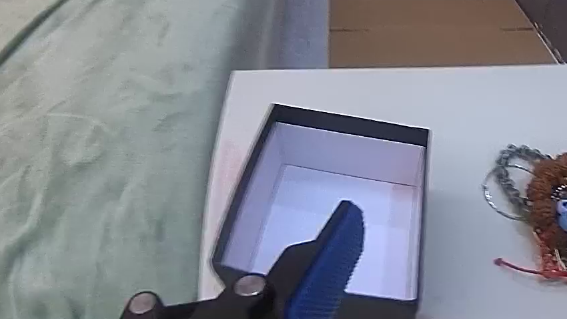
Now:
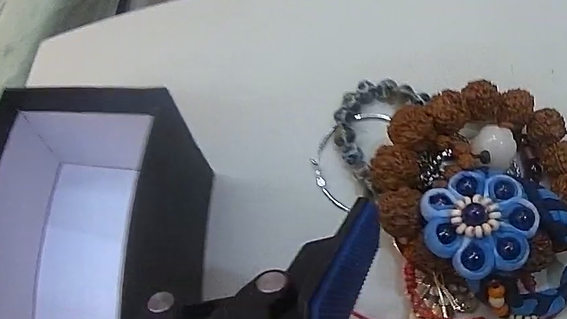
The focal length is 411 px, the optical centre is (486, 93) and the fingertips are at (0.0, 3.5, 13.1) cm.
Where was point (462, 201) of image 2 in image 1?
out of view
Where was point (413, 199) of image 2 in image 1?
[553, 203]
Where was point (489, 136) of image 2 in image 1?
out of view
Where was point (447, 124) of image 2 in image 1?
out of view
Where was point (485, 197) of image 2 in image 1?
out of view
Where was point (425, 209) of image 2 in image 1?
[559, 208]
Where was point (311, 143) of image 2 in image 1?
[478, 177]
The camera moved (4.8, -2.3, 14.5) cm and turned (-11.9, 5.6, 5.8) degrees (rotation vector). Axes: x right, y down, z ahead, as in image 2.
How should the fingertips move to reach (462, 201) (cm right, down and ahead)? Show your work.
In image 1: out of view, so can't triangulate
Depth by eye ≈ 13.5 cm
Right of the camera ≈ -0.8 cm
Down from the camera ≈ 3.7 cm
From the fingertips = (right, down, depth) − fingertips = (-0.8, 3.7, 13.5) − (0.0, 3.5, 13.1) = (-0.8, 0.2, 0.4) cm
Would the fingertips close on that exact spot? yes
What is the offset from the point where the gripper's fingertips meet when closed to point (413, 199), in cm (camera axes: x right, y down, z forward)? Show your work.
In image 1: (553, 203)
Lens distortion: small
With the camera's turn undone = (553, 203) rotated by (11.9, -5.6, -5.8) degrees = (517, 110)
Parallax in x = 517 − 413 = 104 px
Pixels from centre = 517 − 486 = 31 px
Depth = (focal length × move right − pixels from centre × move ahead) ÷ parallax = (411 × 4.8 − 31 × 14.5) ÷ 104 = (1972.8 − 449.5) ÷ 104 = 1523.3 ÷ 104 = 14.6 cm
Right of the camera ≈ -2.7 cm
Down from the camera ≈ 3.9 cm
From the fingertips = (right, down, depth) − fingertips = (-2.7, 3.9, 14.6) − (0.0, 3.5, 13.1) = (-2.7, 0.4, 1.5) cm
Would the fingertips close on that exact spot? maybe
